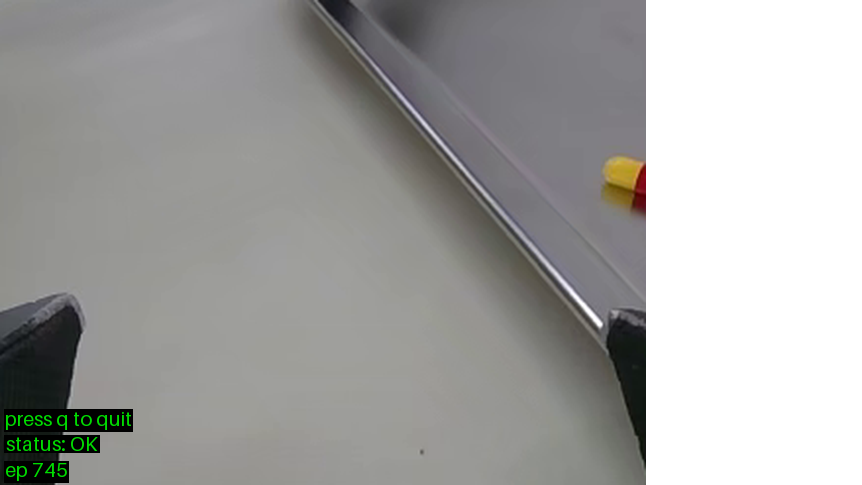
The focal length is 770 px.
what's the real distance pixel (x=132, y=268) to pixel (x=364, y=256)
roughly 2.4 inches
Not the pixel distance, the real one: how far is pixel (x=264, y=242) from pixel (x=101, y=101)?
4.0 inches or so.
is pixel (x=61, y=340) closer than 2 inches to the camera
no
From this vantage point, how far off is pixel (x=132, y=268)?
Roughly 8.0 inches from the viewpoint.
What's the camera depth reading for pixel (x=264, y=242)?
It's roughly 8.0 inches from the lens.
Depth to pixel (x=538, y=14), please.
The camera is 10.7 inches from pixel (x=538, y=14).
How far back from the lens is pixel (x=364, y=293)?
Close to 7.3 inches.
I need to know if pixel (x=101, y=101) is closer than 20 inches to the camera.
yes
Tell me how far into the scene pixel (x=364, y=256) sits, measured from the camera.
Somewhere near 7.7 inches.
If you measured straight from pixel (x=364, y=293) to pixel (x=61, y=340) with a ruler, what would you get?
Estimated: 4.0 inches.
